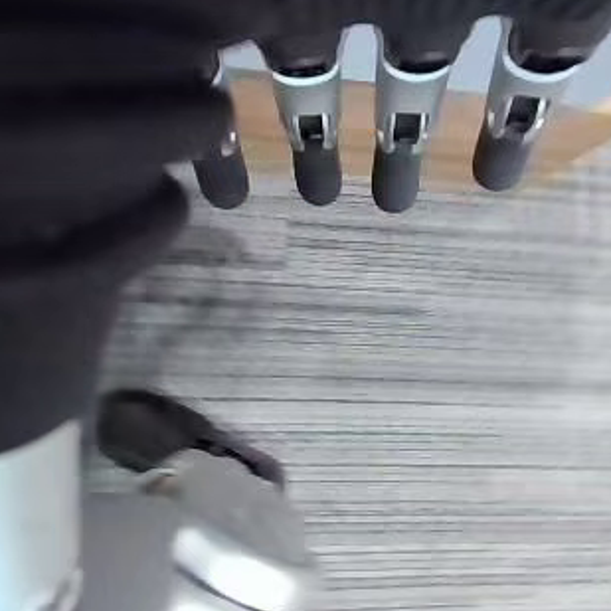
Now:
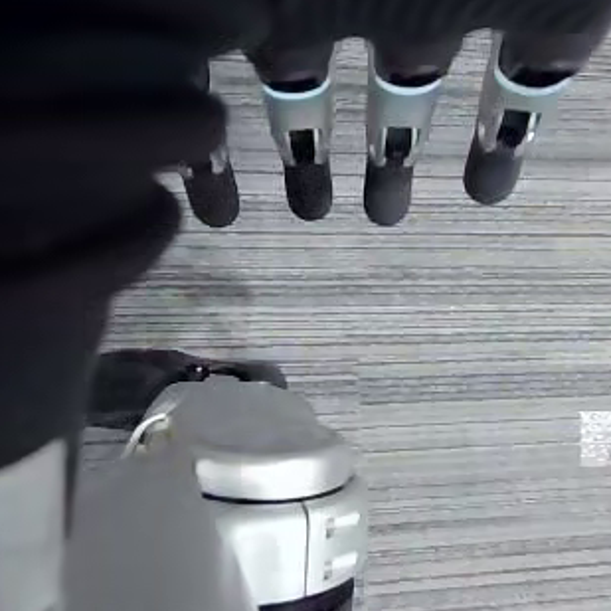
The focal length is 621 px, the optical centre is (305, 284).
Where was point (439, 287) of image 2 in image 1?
[364, 526]
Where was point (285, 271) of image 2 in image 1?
hidden
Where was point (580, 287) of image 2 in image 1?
[512, 525]
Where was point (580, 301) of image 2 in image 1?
[511, 540]
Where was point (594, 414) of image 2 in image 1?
out of view
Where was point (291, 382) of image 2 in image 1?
out of view
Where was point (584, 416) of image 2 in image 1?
out of view
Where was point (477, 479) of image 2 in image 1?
out of view
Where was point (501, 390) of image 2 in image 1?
out of view
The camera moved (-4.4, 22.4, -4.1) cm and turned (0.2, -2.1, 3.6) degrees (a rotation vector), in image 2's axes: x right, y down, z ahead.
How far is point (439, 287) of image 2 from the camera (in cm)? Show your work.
Match in image 1: (364, 526)
Lens distortion: small
Corrected for the turn = (364, 526) rotated by (-0.2, 2.1, -3.6) degrees = (402, 525)
Shift in y = 525 - 287 = 238 px
Pixels from centre = 525 - 284 = 241 px
Depth = (focal length · move down - pixels from centre · move ahead) / shift = (621 · 22.4 - 241 · (-4.1)) / 238 = (13910.4 - (-988.1)) / 238 = 14898.5 / 238 = 62.6 cm
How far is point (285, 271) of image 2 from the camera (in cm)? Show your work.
Match in image 1: hidden, so can't triangulate
Depth by eye ≈ 61.0 cm
